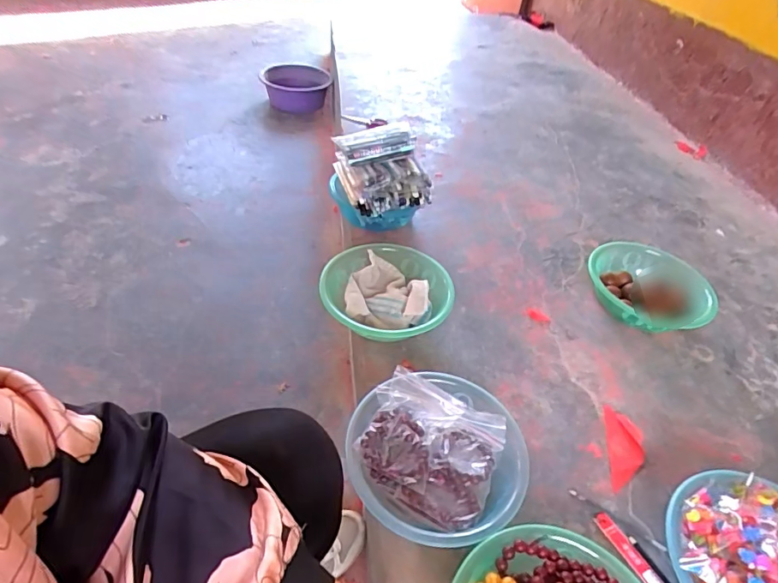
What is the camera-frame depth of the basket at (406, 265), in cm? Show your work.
Edges: (318, 290), (454, 290)
Actual size parallel to the image plane ≈ 25.1 cm
Size in the image = 454 - 318 = 136 px
Focal length ≈ 480 px
Distance from the camera = focal length * actual size / size in the image = 480 * 25.1 / 136 = 88.6 cm
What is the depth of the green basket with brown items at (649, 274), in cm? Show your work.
Edges: (587, 260), (717, 312)
Actual size parallel to the image plane ≈ 28.4 cm
Size in the image = sqrt((717 - 587)^2 + (312 - 260)^2) = 140 px
Distance from the camera = focal length * actual size / size in the image = 480 * 28.4 / 140 = 97.4 cm
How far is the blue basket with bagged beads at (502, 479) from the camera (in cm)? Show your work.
Edges: (343, 459), (530, 459)
Actual size parallel to the image plane ≈ 25.6 cm
Size in the image = 530 - 343 = 187 px
Distance from the camera = focal length * actual size / size in the image = 480 * 25.6 / 187 = 65.7 cm
